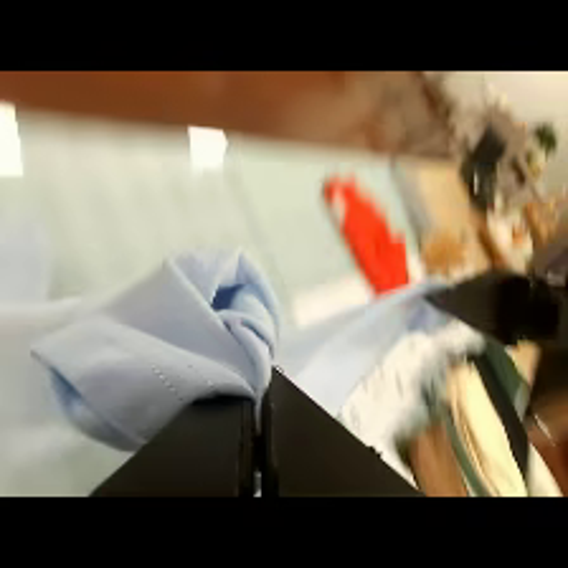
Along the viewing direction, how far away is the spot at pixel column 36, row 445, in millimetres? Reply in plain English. 526 mm from the camera.
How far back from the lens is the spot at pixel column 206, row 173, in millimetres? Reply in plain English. It's 945 mm away.
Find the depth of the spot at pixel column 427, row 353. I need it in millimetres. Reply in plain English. Roughly 1307 mm from the viewpoint.
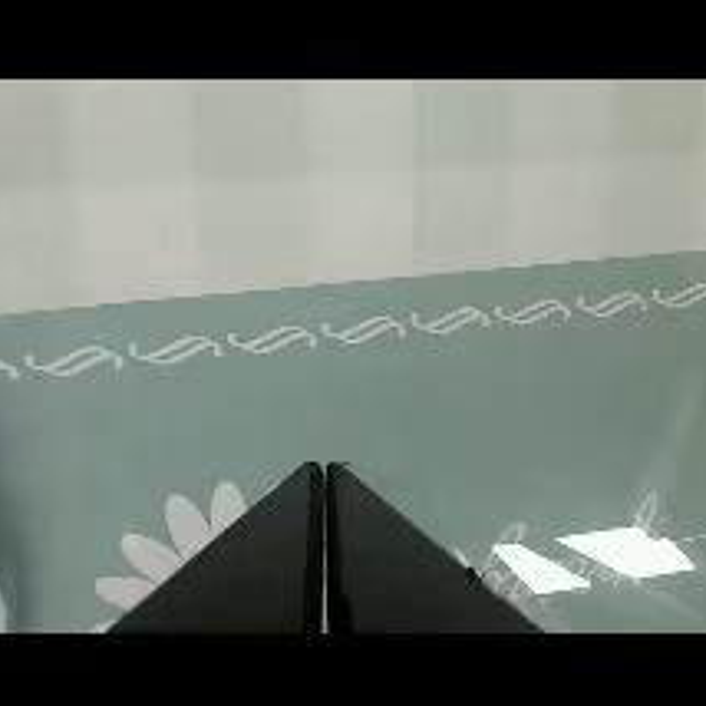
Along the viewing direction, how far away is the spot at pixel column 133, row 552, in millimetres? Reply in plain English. 290 mm from the camera.
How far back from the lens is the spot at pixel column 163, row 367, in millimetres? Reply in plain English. It's 277 mm away.
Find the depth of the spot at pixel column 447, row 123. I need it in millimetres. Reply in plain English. Roughly 282 mm from the viewpoint.
